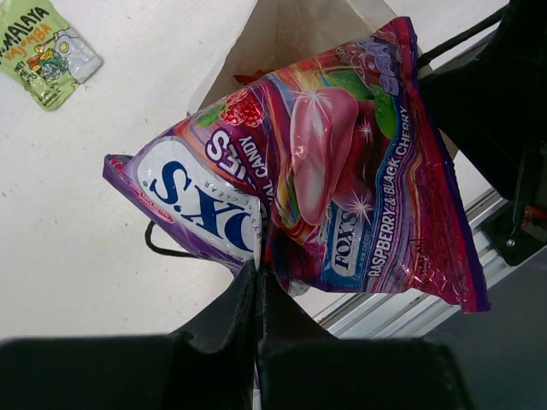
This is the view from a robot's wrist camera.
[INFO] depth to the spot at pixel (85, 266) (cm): 40.2
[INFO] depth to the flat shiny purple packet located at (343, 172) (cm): 13.1
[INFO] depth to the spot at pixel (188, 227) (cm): 13.3
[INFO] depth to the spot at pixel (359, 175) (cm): 13.4
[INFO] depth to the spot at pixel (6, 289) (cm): 40.4
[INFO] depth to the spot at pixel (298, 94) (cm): 11.9
